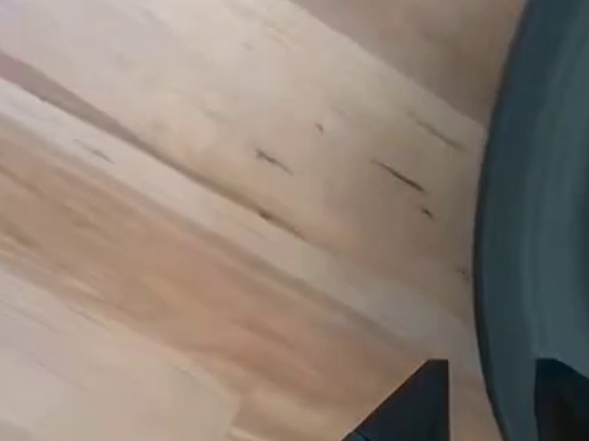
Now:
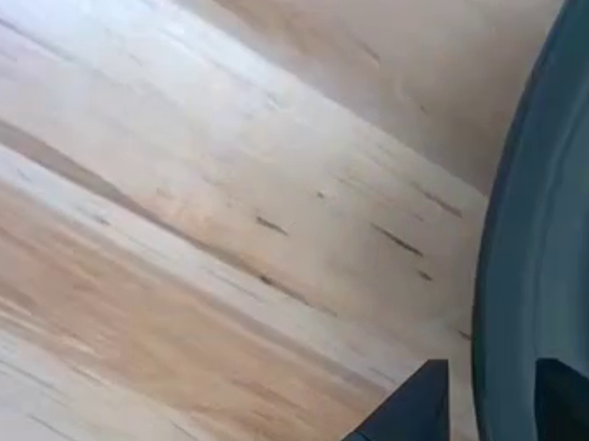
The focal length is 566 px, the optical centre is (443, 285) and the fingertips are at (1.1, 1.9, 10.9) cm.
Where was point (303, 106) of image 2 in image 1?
[302, 35]
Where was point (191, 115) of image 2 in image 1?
[190, 44]
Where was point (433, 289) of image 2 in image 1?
[433, 226]
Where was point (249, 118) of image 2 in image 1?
[248, 48]
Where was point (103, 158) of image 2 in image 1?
[101, 89]
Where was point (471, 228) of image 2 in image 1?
[470, 162]
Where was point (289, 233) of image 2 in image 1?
[289, 168]
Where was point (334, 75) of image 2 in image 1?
[334, 2]
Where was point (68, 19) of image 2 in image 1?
out of view
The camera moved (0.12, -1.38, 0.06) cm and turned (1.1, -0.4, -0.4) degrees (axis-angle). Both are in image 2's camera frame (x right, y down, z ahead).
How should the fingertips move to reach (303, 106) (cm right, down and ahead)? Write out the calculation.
Same point in image 1: (302, 35)
Lens distortion: small
Corrected for the turn = (302, 35) rotated by (-1.1, 0.4, 0.4) degrees = (309, 47)
Disparity in y = 47 − 106 = -59 px
Pixels from centre = 47 − 285 = -238 px
Depth = (focal length × move down − pixels from centre × move ahead) ÷ disparity = (566 × (-1.38) − (-238) × 0.06) ÷ (-59) = (-781.08 − (-14.28)) ÷ (-59) = -766.8 ÷ (-59) = 13.0 cm
Right of the camera = (x − centre x) × depth ÷ focal length = (303 − 443) × 13.0 ÷ 566 = -3.2 cm
Down from the camera = (y − centre y) × depth ÷ focal length = (106 − 285) × 13.0 ÷ 566 = -4.1 cm
Offset = (right, down, depth) − fingertips = (-3.2, -4.1, 13.0) − (1.1, 1.9, 10.9) = (-4.3, -6.0, 2.1) cm
Between the fingers? no
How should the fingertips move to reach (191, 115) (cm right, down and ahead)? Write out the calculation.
Same point in image 1: (190, 44)
Lens distortion: small
Corrected for the turn = (190, 44) rotated by (-1.1, 0.4, 0.4) degrees = (198, 56)
Disparity in y = 56 − 115 = -59 px
Pixels from centre = 56 − 285 = -229 px
Depth = (focal length × move down − pixels from centre × move ahead) ÷ disparity = (566 × (-1.38) − (-229) × 0.06) ÷ (-59) = (-781.08 − (-13.74)) ÷ (-59) = -767.34 ÷ (-59) = 13.0 cm
Right of the camera = (x − centre x) × depth ÷ focal length = (191 − 443) × 13.0 ÷ 566 = -5.8 cm
Down from the camera = (y − centre y) × depth ÷ focal length = (115 − 285) × 13.0 ÷ 566 = -3.9 cm
Offset = (right, down, depth) − fingertips = (-5.8, -3.9, 13.0) − (1.1, 1.9, 10.9) = (-6.9, -5.8, 2.1) cm
Between the fingers? no
